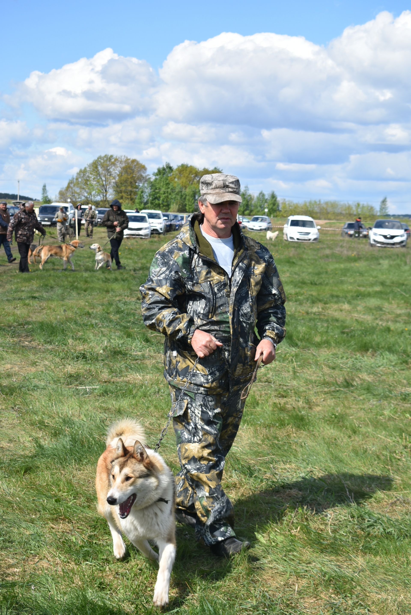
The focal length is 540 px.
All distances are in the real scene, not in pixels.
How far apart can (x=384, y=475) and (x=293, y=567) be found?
1.63 meters

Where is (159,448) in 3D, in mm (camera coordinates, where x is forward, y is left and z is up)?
(4703, 402, -1233)

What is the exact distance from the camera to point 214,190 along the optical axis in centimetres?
324

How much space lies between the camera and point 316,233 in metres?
32.0

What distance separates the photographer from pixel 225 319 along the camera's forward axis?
326cm

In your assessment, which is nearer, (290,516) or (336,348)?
(290,516)

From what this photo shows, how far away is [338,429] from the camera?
5.32m

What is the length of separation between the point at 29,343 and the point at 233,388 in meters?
5.33

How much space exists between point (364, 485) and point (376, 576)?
1.24 m

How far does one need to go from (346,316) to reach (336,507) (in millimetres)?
7623

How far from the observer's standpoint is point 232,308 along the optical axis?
3.25 m

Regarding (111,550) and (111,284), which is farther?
(111,284)

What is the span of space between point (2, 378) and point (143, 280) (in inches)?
325

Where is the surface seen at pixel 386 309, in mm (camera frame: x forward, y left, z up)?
(12109, -4092, -41)

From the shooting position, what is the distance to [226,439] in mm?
3525

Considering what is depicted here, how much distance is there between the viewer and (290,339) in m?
8.76

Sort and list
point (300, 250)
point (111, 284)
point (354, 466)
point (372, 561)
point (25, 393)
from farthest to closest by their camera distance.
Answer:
1. point (300, 250)
2. point (111, 284)
3. point (25, 393)
4. point (354, 466)
5. point (372, 561)

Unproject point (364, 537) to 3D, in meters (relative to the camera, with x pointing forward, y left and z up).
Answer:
(3.57, -1.06, -1.53)

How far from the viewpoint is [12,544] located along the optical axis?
319 centimetres

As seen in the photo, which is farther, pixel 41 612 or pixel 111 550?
pixel 111 550

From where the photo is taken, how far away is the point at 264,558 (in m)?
3.29

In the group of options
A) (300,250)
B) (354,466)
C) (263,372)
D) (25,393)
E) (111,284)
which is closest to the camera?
(354,466)

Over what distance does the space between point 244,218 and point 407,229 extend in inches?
1136
